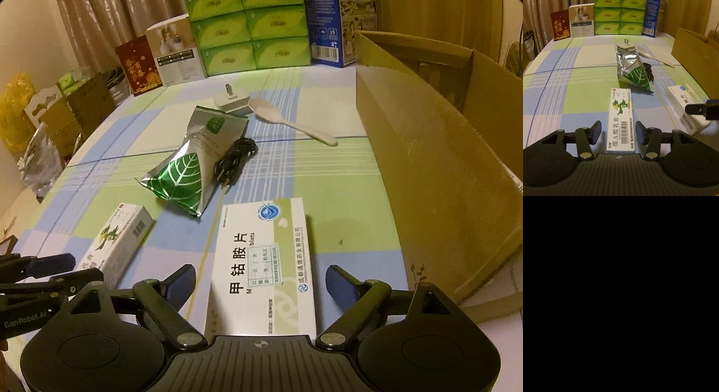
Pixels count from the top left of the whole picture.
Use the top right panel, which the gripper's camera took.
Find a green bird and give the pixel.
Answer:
[623, 104]

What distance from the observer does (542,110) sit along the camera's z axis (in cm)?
20.5

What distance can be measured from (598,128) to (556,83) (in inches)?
8.57

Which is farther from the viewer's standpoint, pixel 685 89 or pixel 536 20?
pixel 536 20

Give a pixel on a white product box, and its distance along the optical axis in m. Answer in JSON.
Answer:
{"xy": [581, 20], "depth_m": 0.453}

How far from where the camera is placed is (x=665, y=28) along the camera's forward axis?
67.8 centimetres

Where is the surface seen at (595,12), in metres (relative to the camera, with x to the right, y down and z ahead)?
(-0.127, -0.430, 0.436)

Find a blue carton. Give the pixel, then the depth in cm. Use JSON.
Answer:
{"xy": [650, 19], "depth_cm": 50.6}

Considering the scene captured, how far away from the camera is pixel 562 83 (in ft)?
0.889

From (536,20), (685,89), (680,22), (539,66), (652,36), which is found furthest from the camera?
(536,20)

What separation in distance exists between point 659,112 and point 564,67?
0.306 m

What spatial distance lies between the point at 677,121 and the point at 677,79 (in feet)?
0.539

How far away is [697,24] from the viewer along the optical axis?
2.185 ft

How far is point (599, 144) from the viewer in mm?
172

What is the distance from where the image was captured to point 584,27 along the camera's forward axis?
0.482 m

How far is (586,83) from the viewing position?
275 millimetres

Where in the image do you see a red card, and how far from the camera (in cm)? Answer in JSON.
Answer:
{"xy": [561, 25], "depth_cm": 43.8}

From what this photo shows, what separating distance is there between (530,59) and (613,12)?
1.279 m

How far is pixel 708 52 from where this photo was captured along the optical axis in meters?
0.233

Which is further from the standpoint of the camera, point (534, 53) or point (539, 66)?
point (534, 53)

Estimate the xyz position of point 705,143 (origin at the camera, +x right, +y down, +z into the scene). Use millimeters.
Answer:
(179, 96, 174)
